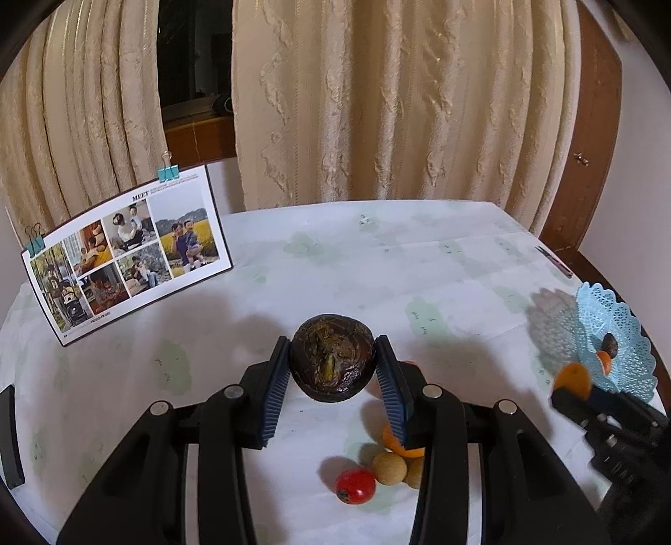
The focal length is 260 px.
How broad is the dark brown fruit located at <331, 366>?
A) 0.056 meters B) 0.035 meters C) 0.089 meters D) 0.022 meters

B) 0.035 meters

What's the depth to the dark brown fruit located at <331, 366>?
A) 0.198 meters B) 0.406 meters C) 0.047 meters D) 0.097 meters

D) 0.097 meters

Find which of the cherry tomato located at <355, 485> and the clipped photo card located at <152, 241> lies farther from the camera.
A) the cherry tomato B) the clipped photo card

B) the clipped photo card

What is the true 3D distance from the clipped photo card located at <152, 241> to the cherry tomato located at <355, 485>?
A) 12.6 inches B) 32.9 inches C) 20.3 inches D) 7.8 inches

A) 12.6 inches

